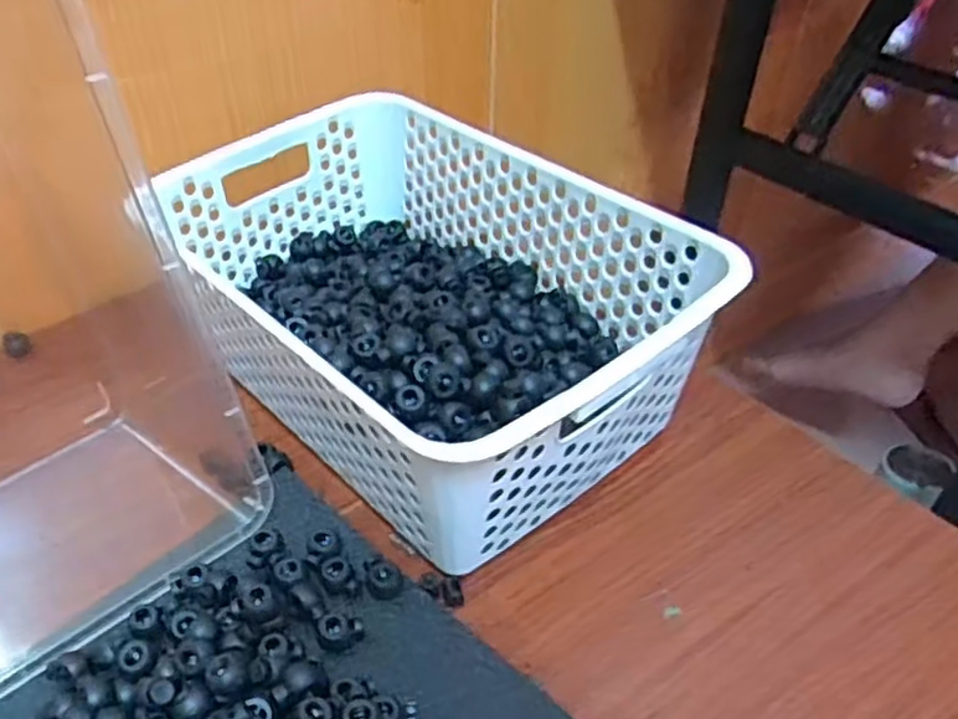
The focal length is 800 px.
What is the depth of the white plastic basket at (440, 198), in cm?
47.0
